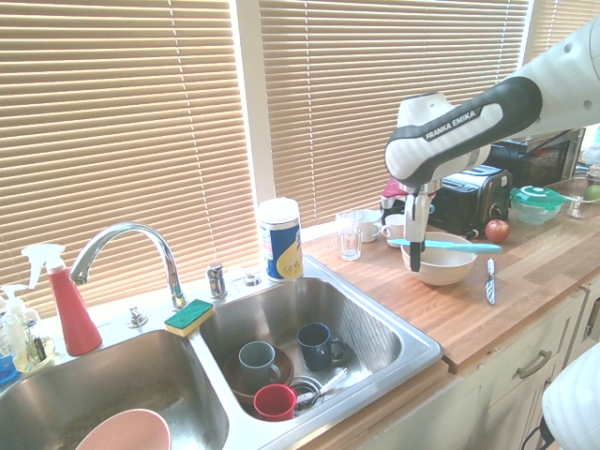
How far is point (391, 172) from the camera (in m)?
0.60
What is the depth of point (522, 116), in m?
0.42
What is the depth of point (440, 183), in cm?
70.9
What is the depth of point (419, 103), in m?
0.64
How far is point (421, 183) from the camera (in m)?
0.57
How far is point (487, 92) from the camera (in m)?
0.44
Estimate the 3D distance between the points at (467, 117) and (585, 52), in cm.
12.8
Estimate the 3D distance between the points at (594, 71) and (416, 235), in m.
0.37
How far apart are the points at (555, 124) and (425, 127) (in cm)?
15.8
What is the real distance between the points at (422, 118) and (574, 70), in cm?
27.2
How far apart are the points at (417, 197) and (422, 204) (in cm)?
2.9
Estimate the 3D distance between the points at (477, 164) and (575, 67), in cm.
23.6
